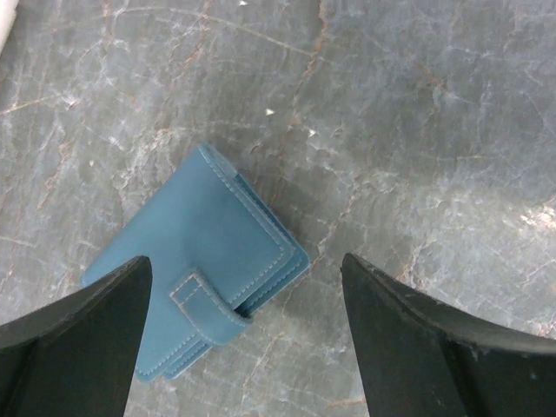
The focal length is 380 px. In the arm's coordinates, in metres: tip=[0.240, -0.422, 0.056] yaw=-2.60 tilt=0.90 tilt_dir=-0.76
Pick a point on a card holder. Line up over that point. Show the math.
Card holder: pixel (222, 251)
Where the gripper would land: (261, 250)
Error right in the picture ≈ -0.019 m
Error up in the picture ≈ -0.002 m
Picture right, in the arm's axes = (cos(yaw), sin(yaw)) = (cos(-2.60), sin(-2.60)) = (-0.857, -0.516)
Picture up, in the arm's axes = (-sin(yaw), cos(yaw)) = (0.516, -0.857)
Move = error right × picture right + error up × picture up = -0.019 × (-0.857, -0.516) + (-0.002) × (0.516, -0.857) = (0.015, 0.012) m
Goal = tip + move = (0.240, -0.422) + (0.015, 0.012) = (0.255, -0.410) m
Length of the move = √(0.015² + 0.012²) = 0.019 m
Already lined up (within 0.02 m)? 0.019 < 0.02, so yes
